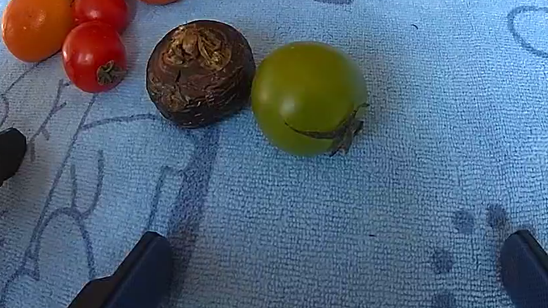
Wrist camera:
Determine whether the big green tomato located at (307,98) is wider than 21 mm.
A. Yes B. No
A
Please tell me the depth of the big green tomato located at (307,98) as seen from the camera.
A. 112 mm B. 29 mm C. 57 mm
A
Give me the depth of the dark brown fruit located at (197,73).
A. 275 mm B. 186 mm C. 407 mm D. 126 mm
D
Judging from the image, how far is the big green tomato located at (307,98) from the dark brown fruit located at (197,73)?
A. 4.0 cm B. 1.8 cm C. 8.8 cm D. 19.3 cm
A
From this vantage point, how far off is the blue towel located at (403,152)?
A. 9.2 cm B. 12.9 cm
B
